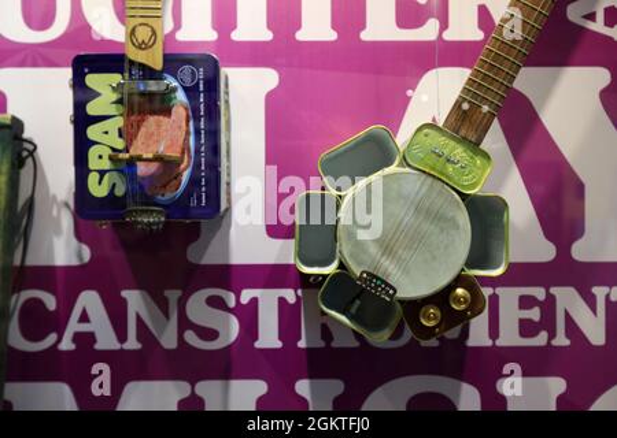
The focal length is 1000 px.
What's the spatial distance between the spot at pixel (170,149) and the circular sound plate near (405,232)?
0.30 metres
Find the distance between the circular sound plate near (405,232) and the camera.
1.21 metres
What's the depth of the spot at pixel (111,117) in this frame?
1.21 metres
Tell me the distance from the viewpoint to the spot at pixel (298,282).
1.31 metres
